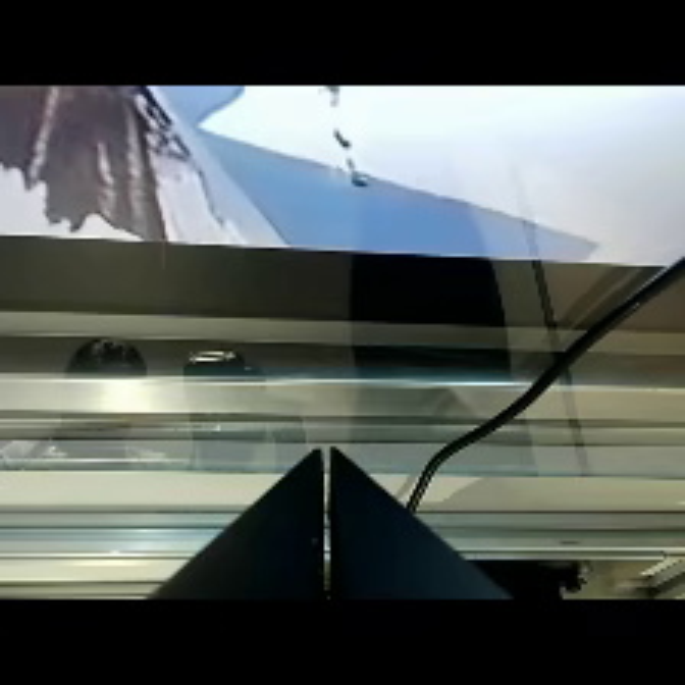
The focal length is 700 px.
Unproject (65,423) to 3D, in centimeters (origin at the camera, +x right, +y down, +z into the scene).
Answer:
(-12.5, 2.3, 37.8)

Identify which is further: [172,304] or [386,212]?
[172,304]

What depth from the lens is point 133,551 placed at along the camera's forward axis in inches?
16.57

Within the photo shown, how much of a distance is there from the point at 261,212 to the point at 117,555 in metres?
0.275

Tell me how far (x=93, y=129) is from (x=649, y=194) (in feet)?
0.568

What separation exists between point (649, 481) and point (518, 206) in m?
0.254

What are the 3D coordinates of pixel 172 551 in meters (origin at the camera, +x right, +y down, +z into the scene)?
(-0.075, 0.103, 0.422)

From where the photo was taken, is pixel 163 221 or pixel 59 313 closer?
pixel 163 221

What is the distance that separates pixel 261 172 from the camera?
0.205 metres

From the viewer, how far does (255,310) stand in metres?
0.400

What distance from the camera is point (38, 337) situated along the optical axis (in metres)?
0.381

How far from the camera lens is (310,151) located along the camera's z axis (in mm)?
200

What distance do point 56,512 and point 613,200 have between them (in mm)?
340

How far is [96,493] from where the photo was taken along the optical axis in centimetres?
40.3

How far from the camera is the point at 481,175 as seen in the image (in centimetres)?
21.5

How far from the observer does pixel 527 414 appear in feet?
1.354

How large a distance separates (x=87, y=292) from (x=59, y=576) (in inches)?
7.14

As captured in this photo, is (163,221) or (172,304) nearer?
(163,221)

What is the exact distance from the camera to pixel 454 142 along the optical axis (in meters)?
0.201

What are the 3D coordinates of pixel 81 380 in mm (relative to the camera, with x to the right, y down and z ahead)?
(-114, 0, 370)
